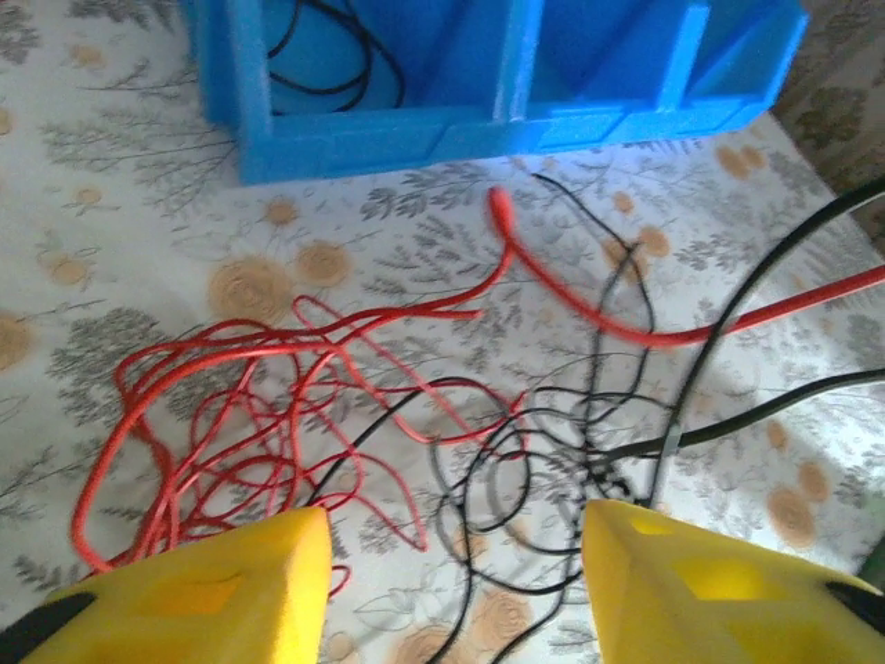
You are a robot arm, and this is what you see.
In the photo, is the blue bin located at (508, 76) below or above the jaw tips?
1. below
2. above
2. above
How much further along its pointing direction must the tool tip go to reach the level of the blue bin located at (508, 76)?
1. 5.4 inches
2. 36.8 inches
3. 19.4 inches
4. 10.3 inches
4. 10.3 inches
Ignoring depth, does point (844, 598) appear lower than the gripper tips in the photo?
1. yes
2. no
1. yes
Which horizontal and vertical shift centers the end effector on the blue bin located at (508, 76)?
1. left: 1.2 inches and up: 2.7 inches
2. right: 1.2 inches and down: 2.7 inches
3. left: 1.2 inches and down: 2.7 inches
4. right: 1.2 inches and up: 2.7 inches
4. right: 1.2 inches and up: 2.7 inches
